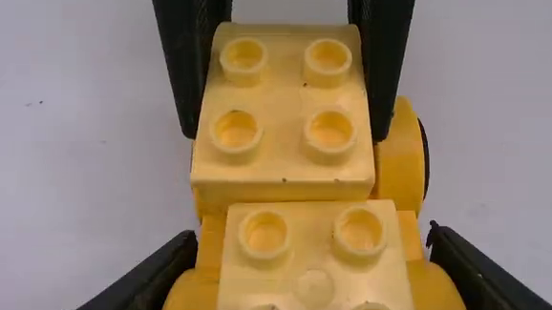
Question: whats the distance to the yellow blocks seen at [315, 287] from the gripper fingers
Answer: 0.035 m

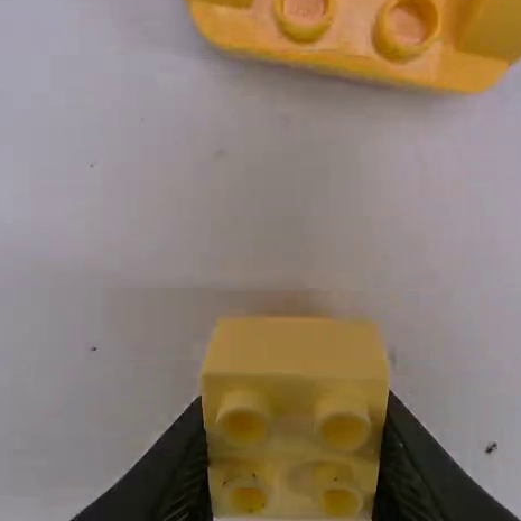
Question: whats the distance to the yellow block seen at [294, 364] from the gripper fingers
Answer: 0.023 m

